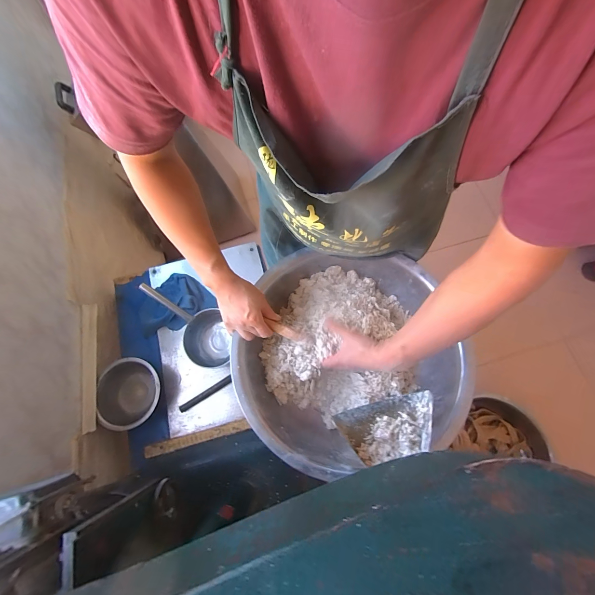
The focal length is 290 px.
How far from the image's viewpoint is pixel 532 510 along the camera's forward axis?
192 mm

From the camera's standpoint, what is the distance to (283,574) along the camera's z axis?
18.3 centimetres

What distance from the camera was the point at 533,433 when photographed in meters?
1.142

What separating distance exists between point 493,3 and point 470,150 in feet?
0.343

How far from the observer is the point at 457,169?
273 mm

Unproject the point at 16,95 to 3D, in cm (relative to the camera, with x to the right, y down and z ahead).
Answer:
(-80.6, -57.8, 81.9)

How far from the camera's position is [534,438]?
1.129 m

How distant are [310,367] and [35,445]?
0.613 meters

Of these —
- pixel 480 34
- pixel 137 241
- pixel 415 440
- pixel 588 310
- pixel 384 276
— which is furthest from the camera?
pixel 588 310

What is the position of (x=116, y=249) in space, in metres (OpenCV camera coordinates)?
(-0.680, -0.180, 1.075)

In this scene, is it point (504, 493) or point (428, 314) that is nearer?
point (504, 493)

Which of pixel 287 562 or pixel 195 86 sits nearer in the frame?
pixel 287 562

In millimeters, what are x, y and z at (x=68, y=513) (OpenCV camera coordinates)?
(-327, 309, 410)

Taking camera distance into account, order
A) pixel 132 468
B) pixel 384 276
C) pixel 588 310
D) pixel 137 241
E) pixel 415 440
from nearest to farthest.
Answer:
pixel 415 440 < pixel 384 276 < pixel 132 468 < pixel 137 241 < pixel 588 310

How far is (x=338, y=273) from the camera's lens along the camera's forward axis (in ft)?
2.160

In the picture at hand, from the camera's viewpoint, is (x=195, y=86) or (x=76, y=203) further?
(x=76, y=203)

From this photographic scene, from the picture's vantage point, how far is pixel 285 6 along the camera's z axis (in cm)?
17.7

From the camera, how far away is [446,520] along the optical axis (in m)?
0.190

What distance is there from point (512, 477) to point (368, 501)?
0.101 m

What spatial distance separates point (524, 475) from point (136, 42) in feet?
1.373

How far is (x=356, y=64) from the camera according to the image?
7.33 inches

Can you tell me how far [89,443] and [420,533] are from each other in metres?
0.849

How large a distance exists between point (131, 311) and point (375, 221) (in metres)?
0.827
